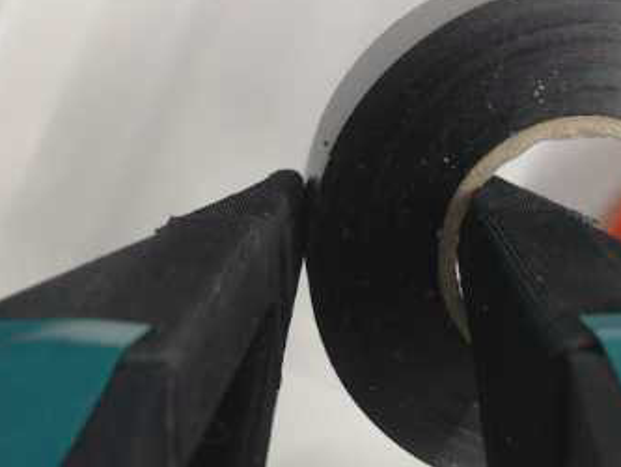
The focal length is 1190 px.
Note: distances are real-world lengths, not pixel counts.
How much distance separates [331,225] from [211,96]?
9.6 centimetres

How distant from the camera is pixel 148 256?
11.6cm

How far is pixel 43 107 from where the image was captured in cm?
21.0

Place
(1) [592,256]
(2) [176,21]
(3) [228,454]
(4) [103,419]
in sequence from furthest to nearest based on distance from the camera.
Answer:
(2) [176,21] > (3) [228,454] > (1) [592,256] > (4) [103,419]

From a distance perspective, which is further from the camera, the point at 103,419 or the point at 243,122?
the point at 243,122

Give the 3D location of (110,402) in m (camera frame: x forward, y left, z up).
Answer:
(0.084, 0.014, -0.012)

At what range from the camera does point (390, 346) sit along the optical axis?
0.142 m

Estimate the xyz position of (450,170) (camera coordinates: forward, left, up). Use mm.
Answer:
(136, -16, 7)

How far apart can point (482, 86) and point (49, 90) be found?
100 mm

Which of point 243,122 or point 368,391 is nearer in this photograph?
point 368,391

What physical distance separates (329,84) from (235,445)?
4.32 inches

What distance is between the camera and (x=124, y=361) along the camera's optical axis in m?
0.088

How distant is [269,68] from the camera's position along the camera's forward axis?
228mm

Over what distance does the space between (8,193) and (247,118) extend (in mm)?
47

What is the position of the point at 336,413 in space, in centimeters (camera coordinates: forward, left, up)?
(22.6, -0.5, -3.4)

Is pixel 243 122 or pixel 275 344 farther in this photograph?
pixel 243 122

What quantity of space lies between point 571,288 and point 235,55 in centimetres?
13.9

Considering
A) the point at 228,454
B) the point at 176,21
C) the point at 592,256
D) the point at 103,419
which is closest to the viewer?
the point at 103,419

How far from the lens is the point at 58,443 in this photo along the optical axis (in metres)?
0.080

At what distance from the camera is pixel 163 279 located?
0.107m

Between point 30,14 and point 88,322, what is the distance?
0.363ft

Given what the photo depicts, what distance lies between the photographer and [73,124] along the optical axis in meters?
0.219

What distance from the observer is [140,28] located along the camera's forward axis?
0.730ft
